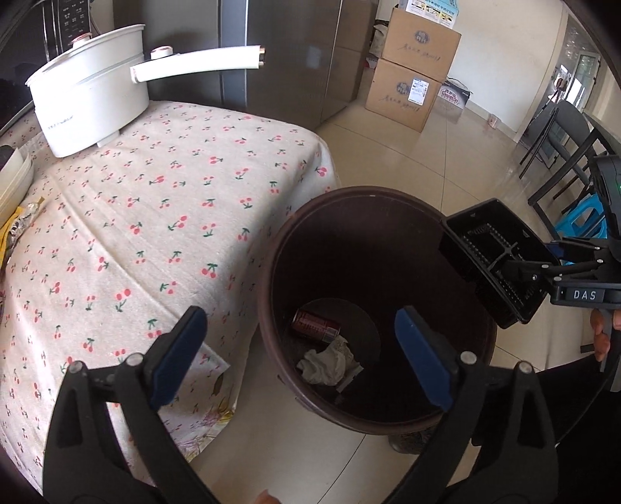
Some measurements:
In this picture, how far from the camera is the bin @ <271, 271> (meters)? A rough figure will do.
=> 0.19m
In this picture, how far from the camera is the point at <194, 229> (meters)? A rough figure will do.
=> 0.17m
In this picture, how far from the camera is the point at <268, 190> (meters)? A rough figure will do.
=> 0.21m
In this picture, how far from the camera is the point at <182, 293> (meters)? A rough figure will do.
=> 0.14m
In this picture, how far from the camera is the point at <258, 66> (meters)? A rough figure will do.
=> 0.27m
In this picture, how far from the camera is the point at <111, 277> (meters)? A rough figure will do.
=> 0.14m
